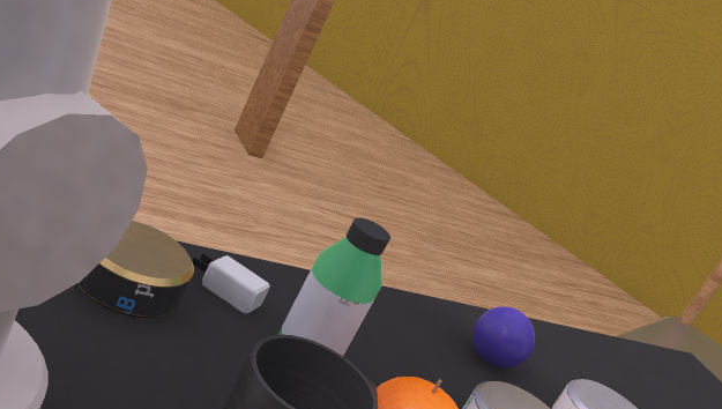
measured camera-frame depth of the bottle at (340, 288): 604 millimeters
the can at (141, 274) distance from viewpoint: 580 millimeters
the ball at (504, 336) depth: 762 millimeters
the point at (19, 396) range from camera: 422 millimeters
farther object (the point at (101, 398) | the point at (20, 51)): the point at (101, 398)
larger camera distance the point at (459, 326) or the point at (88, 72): the point at (459, 326)
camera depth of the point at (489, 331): 769 millimeters
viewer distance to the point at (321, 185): 2898 millimeters
